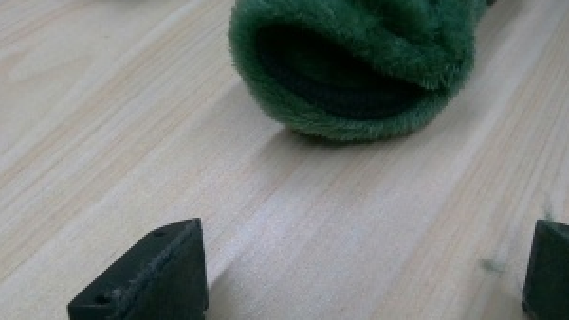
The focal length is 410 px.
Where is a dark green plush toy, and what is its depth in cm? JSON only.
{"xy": [353, 59], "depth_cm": 11.3}
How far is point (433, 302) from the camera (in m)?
0.10
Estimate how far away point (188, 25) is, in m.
0.15
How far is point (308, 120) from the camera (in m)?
0.11
